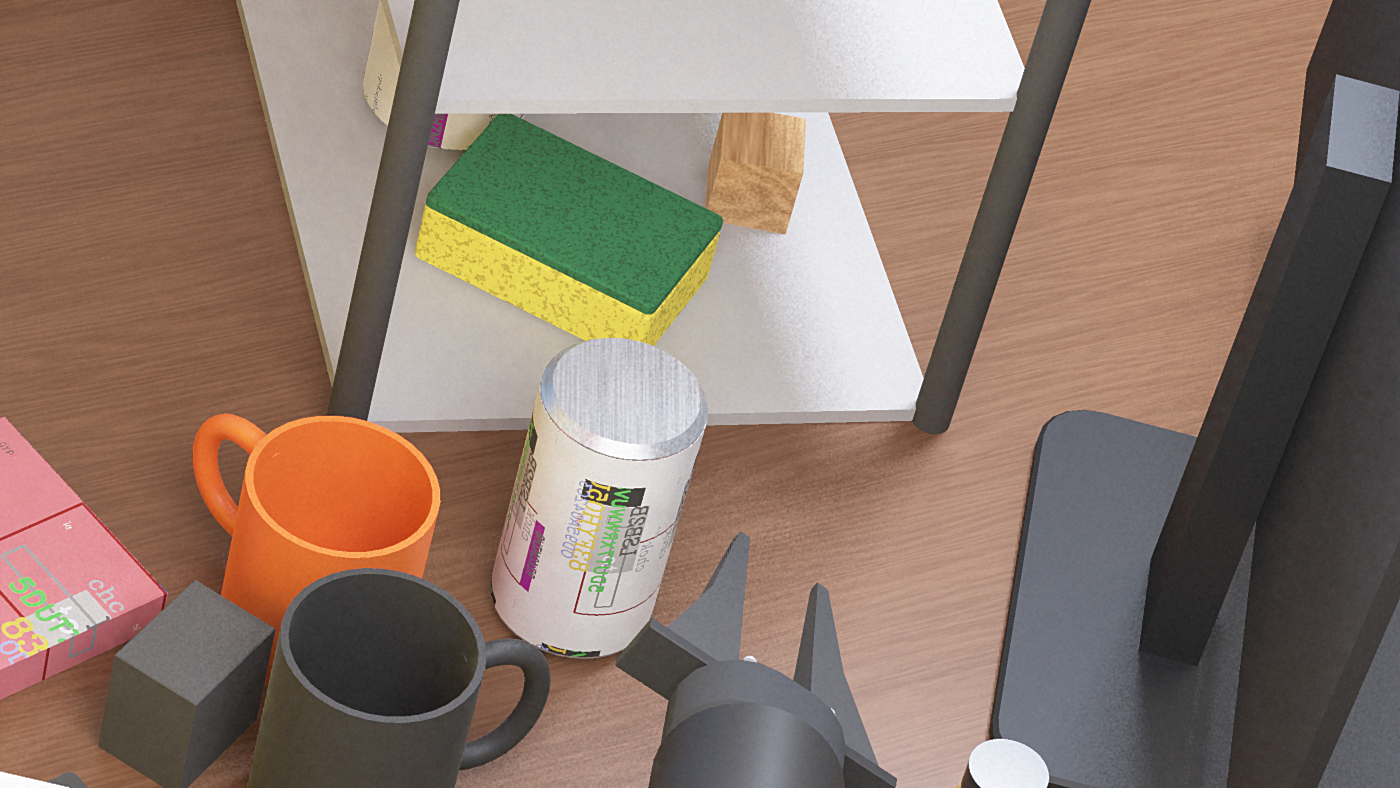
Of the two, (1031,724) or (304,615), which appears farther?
(1031,724)

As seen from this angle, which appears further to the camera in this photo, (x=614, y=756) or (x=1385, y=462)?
(x=614, y=756)

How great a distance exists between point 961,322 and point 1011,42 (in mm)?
126

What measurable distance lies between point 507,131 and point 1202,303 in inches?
12.74

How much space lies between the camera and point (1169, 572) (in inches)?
79.46

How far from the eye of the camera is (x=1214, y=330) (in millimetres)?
2217

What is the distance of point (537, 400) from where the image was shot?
6.354 feet

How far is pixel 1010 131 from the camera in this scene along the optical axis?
6.625 ft

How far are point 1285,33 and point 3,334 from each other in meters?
0.66

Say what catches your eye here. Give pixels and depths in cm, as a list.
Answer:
- mug [384, 671]: 190.8 cm
- block [756, 169]: 216.9 cm

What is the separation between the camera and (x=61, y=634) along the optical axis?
1925 millimetres

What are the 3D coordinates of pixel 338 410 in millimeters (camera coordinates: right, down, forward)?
(-147, 7, 2042)

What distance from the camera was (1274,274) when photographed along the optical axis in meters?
1.93

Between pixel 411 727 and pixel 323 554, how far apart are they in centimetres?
10.3

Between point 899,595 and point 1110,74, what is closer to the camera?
point 899,595

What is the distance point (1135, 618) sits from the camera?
2064mm

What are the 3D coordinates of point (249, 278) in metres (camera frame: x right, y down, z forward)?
(-0.190, -0.049, 2.116)

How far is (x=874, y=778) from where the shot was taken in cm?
176.4
